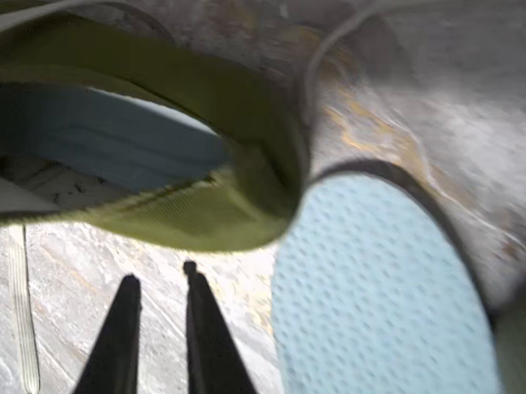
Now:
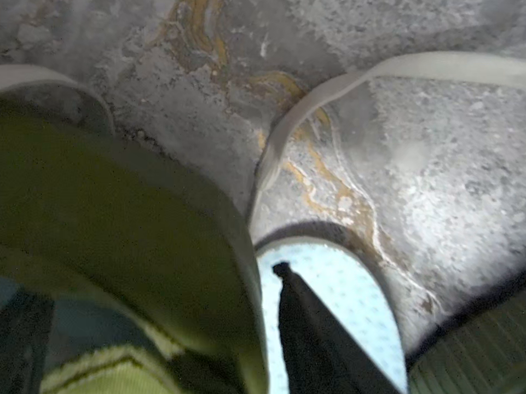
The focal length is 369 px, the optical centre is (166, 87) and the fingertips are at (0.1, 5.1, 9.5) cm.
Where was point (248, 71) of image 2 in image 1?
[274, 31]
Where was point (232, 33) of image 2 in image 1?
[257, 3]
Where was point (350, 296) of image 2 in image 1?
[403, 228]
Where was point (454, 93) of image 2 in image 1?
[482, 17]
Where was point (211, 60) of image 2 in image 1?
[244, 27]
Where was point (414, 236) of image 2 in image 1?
[473, 170]
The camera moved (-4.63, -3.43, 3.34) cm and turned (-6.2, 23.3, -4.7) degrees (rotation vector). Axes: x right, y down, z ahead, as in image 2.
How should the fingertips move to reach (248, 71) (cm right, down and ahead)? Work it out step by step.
Same point in image 1: (274, 31)
Lens distortion: small
Without the rotation = (274, 31) rotated by (6.2, -23.3, 4.7) degrees = (127, -6)
Disparity in x = 127 - 248 = -121 px
Pixels from centre = 127 - 166 = -39 px
Depth = (focal length · move right - pixels from centre · move ahead) / disparity = (369 · (-4.63) - (-39) · 3.34) / (-121) = (-1708.47 - (-130.26)) / (-121) = -1578.21 / (-121) = 13.0 cm
Right of the camera = (x - centre x) · depth / focal length = (248 - 166) · 13.0 / 369 = 2.9 cm
Down from the camera = (y - centre y) · depth / focal length = (71 - 87) · 13.0 / 369 = -0.6 cm
Offset = (right, down, depth) - fingertips = (2.9, -0.6, 13.0) - (0.1, 5.1, 9.5) = (2.8, -5.7, 3.5) cm
Between the fingers? no
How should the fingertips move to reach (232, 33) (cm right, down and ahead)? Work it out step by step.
Same point in image 1: (257, 3)
Lens distortion: small
Without the rotation = (257, 3) rotated by (6.2, -23.3, 4.7) degrees = (113, -37)
Disparity in x = 113 - 232 = -119 px
Pixels from centre = 113 - 166 = -53 px
Depth = (focal length · move right - pixels from centre · move ahead) / disparity = (369 · (-4.63) - (-53) · 3.34) / (-119) = (-1708.47 - (-177.02)) / (-119) = -1531.45 / (-119) = 12.9 cm
Right of the camera = (x - centre x) · depth / focal length = (232 - 166) · 12.9 / 369 = 2.3 cm
Down from the camera = (y - centre y) · depth / focal length = (33 - 87) · 12.9 / 369 = -1.9 cm
Offset = (right, down, depth) - fingertips = (2.3, -1.9, 12.9) - (0.1, 5.1, 9.5) = (2.2, -7.0, 3.4) cm
Between the fingers? no
